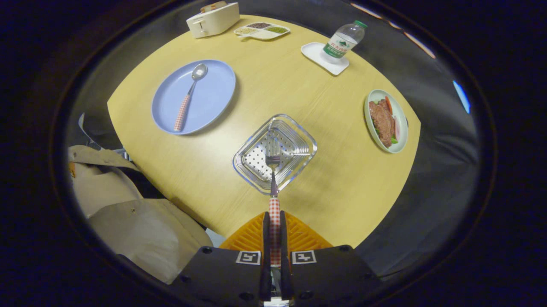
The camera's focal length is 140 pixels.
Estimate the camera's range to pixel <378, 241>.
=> ~37.7 cm
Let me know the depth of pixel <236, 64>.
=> ~25.6 cm
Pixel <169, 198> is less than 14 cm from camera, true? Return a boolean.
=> False
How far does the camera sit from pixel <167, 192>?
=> ~25.1 cm
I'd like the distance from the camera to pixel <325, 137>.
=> ~27.9 cm
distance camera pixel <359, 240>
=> ~29.3 cm
